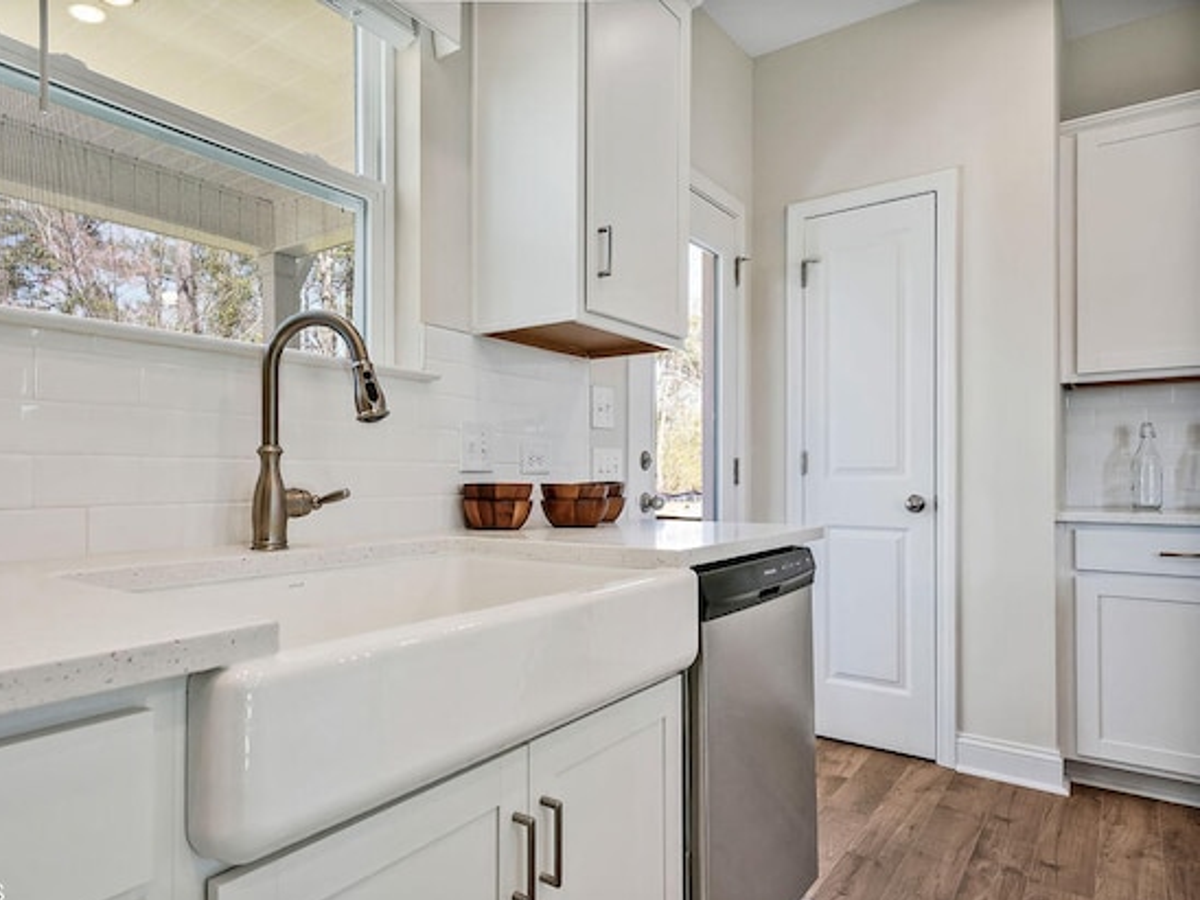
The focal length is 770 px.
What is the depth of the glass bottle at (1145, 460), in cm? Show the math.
Edge pixels: (1147, 420), (1147, 509)
True span ≈ 31.4 cm
Span in pixels = 509 - 420 = 89 px
Distance from the camera = focal length · true span / span in pixels = 770 · 31.4 / 89 = 271.7 cm
